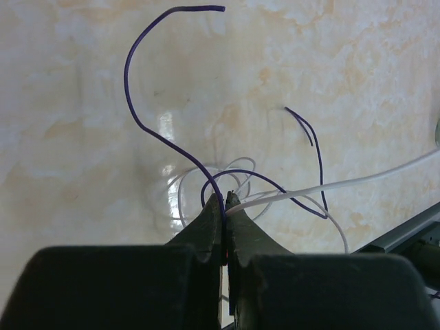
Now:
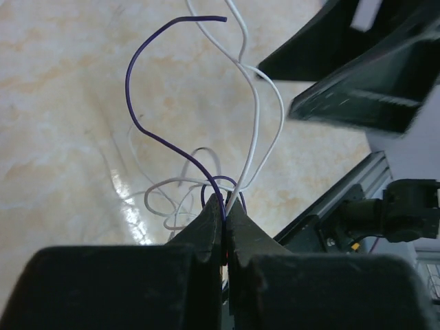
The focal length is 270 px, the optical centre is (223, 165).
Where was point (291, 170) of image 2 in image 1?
[374, 191]
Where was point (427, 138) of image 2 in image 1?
out of view
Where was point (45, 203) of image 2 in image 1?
[87, 176]
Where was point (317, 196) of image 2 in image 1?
[391, 227]
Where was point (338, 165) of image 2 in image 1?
[425, 195]
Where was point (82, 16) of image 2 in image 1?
out of view
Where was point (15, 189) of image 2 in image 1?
[54, 152]
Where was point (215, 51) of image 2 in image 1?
[338, 18]
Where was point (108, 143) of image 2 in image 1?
[179, 114]
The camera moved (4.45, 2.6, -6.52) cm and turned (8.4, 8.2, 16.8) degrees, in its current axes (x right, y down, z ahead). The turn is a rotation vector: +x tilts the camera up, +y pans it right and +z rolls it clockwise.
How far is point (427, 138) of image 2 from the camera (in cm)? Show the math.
Same point in image 1: out of view, so can't triangulate
Estimated depth ≈ 63.2 cm
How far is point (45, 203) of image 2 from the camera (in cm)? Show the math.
Same point in image 1: (87, 176)
Lens distortion: small
Corrected for the turn = (87, 176) rotated by (-8.4, -8.2, -16.8) degrees = (46, 268)
Disparity in y = 268 − 203 = 65 px
Pixels from centre = 268 − 165 = 103 px
Depth = (focal length × move down − pixels from centre × move ahead) / disparity = (270 × 2.6 − 103 × (-6.52)) / 65 = (702 − (-671.56)) / 65 = 1373.56 / 65 = 21.1 cm
